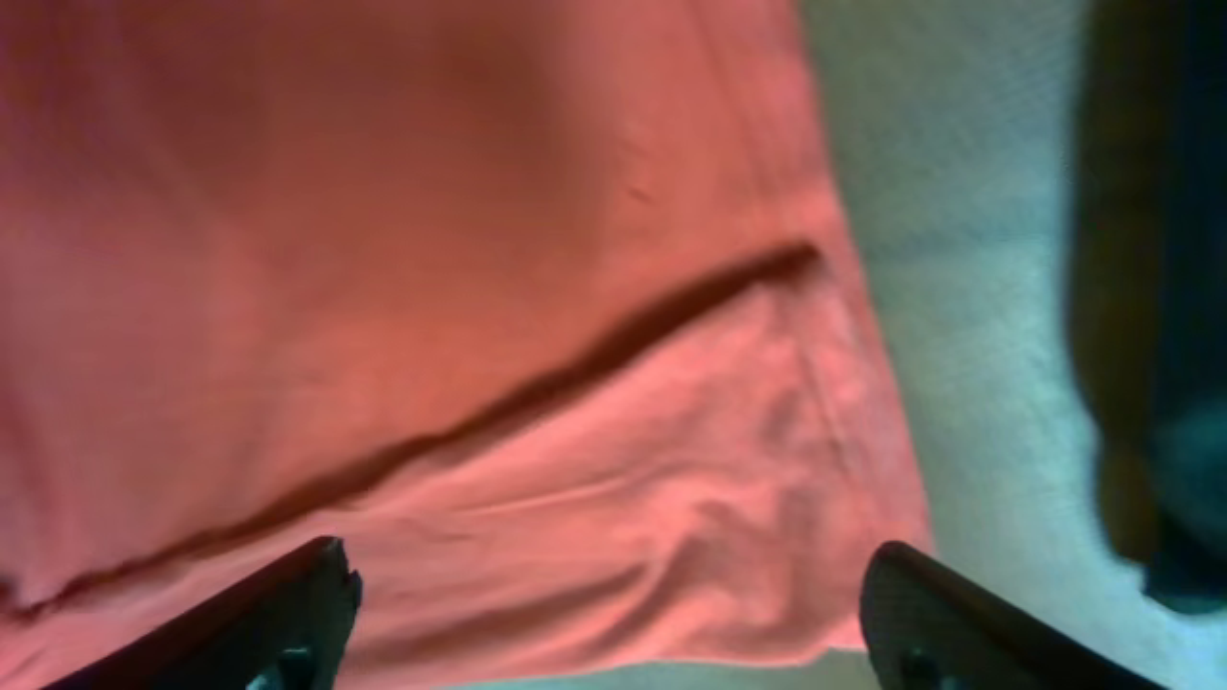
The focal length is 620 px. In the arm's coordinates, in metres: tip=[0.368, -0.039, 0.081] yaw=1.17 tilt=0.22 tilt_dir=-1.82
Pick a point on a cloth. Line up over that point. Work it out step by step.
Cloth: pixel (436, 313)
Spot straight below the gripper: (679, 331)
Offset right in the picture: about -0.073 m
Offset up in the picture: about -0.002 m
Picture right, in the arm's axes = (cos(yaw), sin(yaw)) = (cos(1.17), sin(1.17)) = (0.390, 0.921)
Picture up, in the arm's axes = (-sin(yaw), cos(yaw)) = (-0.921, 0.390)
Move = offset right * picture right + offset up * picture up = -0.073 * (0.390, 0.921) + (-0.002) * (-0.921, 0.390) = (-0.027, -0.068) m
Target = tip + move = (0.368, -0.039) + (-0.027, -0.068) = (0.341, -0.107) m
Length of the move = sqrt((-0.027)^2 + (-0.068)^2) = 0.073 m
Lined up already (within 0.02 m)? 0.073 >= 0.02, so no
